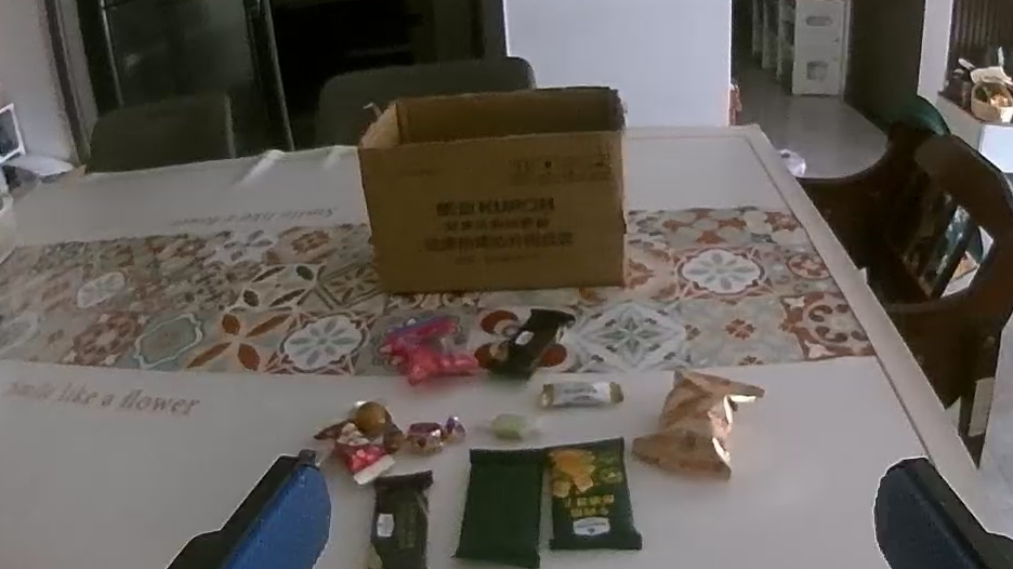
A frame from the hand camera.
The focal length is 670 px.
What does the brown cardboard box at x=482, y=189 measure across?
It's about 22.3 centimeters across.
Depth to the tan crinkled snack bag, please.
The tan crinkled snack bag sits about 40.4 centimeters away.
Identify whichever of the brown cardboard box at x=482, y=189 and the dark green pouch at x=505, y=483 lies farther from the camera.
The more distant is the brown cardboard box.
